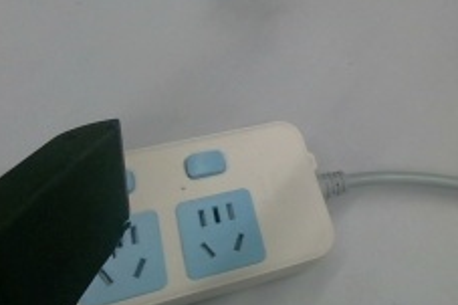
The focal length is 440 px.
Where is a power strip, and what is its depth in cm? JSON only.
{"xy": [231, 227], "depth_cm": 19.4}
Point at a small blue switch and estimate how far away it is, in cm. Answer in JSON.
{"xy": [204, 162], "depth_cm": 20.7}
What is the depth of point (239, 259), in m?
0.187
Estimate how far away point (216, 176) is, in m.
0.206
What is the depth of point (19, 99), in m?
0.246
